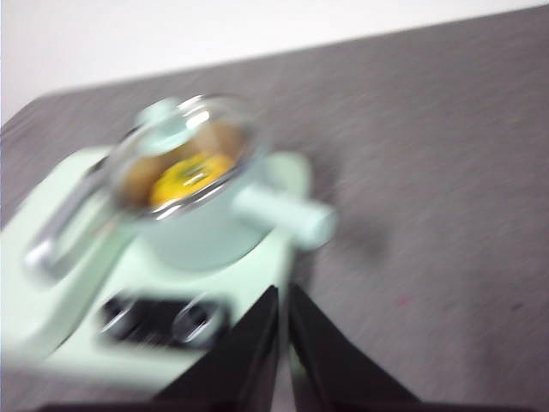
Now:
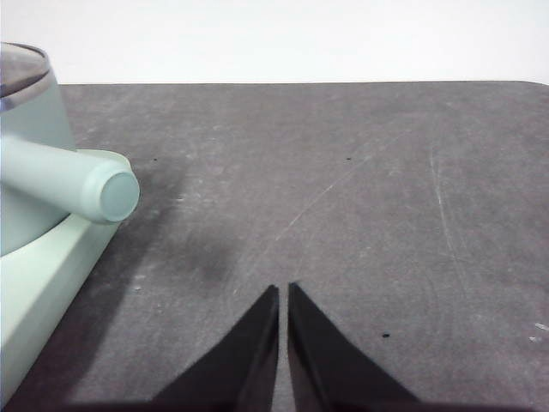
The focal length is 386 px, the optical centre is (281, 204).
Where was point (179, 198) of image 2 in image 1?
[339, 181]
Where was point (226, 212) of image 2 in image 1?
[379, 193]
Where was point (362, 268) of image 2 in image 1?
[500, 246]
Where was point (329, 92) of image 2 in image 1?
[473, 31]
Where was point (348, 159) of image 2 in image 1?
[491, 124]
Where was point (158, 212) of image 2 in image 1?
[325, 196]
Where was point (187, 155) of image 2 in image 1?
[340, 134]
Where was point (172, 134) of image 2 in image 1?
[323, 111]
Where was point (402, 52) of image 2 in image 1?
out of view
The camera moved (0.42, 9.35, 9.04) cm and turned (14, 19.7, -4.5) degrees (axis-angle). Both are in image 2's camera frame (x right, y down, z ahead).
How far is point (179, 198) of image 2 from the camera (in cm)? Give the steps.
In image 1: (339, 181)
Lens distortion: small
With the camera's turn undone = (339, 181) rotated by (-14, -19.7, 4.5) degrees = (202, 277)
Parallax in y = 277 - 198 = 79 px
Pixels from centre = 277 - 204 = 73 px
Depth = (focal length * move down - pixels from centre * move ahead) / parallax = (386 * 9.35 - 73 * 9.04) / 79 = (3609.1 - 659.92) / 79 = 2949.18 / 79 = 37.3 cm
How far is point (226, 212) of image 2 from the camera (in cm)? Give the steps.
In image 1: (379, 193)
Lens distortion: small
With the camera's turn undone = (379, 193) rotated by (-14, -19.7, 4.5) degrees = (241, 291)
Parallax in y = 291 - 212 = 79 px
Pixels from centre = 291 - 204 = 87 px
Depth = (focal length * move down - pixels from centre * move ahead) / parallax = (386 * 9.35 - 87 * 9.04) / 79 = (3609.1 - 786.48) / 79 = 2822.62 / 79 = 35.7 cm
